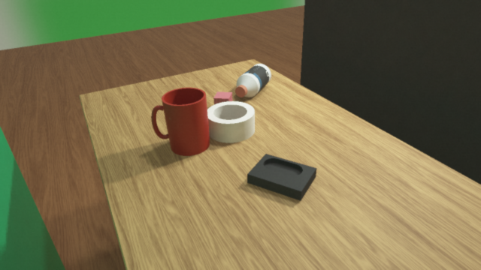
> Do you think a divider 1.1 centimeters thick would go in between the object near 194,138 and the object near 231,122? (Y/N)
N
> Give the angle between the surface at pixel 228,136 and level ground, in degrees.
90 deg
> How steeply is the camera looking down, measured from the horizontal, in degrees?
31 deg
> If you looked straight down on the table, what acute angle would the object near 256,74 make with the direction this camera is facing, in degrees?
28 deg
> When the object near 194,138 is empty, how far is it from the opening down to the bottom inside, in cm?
11.4 centimeters
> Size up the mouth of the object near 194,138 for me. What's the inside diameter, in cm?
8.0 centimeters
